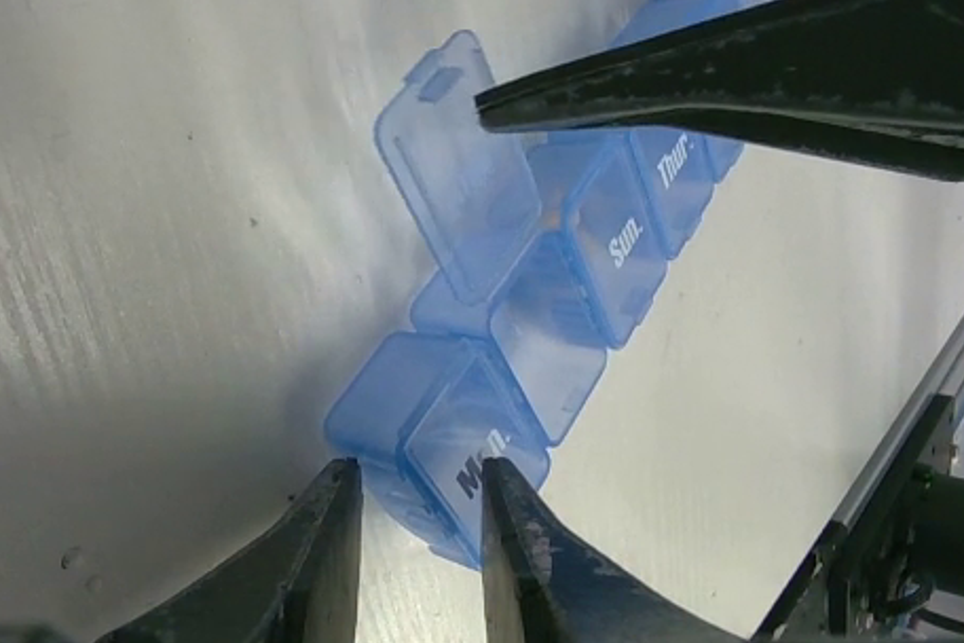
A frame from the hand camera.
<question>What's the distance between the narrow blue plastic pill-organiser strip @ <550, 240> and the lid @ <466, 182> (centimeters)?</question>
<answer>approx. 2.0 cm</answer>
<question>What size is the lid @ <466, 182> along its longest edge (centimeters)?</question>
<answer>approx. 3.9 cm</answer>
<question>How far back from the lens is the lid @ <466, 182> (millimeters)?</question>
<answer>approx. 143 mm</answer>
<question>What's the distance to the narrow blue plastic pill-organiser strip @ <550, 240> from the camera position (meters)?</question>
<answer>approx. 0.152 m</answer>
